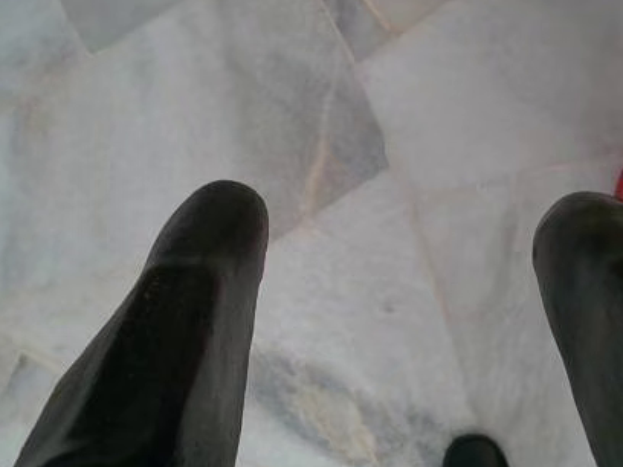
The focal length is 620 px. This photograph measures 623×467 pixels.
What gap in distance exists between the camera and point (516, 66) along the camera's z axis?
2.270 ft

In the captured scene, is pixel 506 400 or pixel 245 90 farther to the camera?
pixel 245 90

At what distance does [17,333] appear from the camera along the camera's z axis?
75.0 centimetres

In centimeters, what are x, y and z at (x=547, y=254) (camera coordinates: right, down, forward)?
(3.8, 0.3, 9.9)

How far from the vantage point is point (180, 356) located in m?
0.063

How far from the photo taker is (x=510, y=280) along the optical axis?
2.150 ft

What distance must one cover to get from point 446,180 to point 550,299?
602 mm

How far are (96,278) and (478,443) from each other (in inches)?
18.11

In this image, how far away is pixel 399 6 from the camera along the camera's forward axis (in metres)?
0.729

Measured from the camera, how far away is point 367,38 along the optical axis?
0.728 meters

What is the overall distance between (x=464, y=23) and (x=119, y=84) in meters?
0.427

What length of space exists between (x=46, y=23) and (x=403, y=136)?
0.491m

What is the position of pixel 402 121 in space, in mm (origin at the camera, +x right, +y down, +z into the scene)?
(104, -129, 705)

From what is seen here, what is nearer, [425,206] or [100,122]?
[425,206]

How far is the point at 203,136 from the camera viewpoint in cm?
74.6

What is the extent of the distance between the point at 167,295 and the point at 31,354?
749 mm

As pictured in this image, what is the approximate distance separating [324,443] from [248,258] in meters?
0.613

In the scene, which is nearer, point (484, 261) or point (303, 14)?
point (484, 261)

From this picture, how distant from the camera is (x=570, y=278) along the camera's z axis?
8.9 cm

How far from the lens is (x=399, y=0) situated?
2.394 feet

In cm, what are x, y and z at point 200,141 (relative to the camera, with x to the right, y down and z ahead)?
(-13.0, -11.0, 74.7)
